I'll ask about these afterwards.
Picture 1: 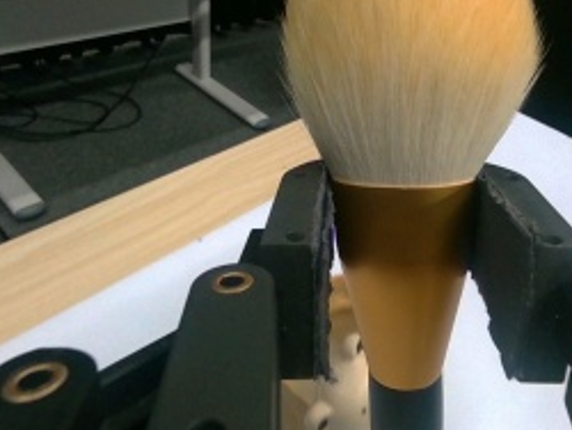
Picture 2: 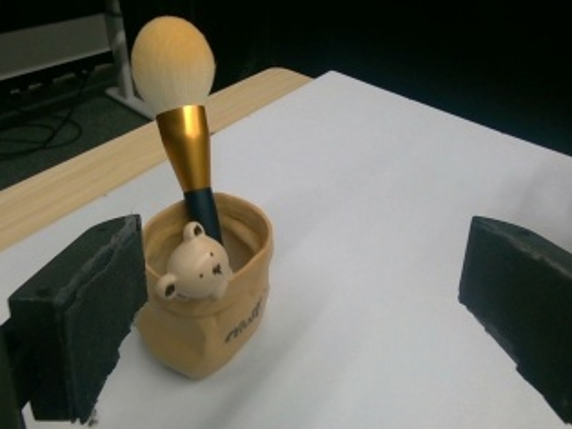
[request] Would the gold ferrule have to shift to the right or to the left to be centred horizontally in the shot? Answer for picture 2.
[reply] right
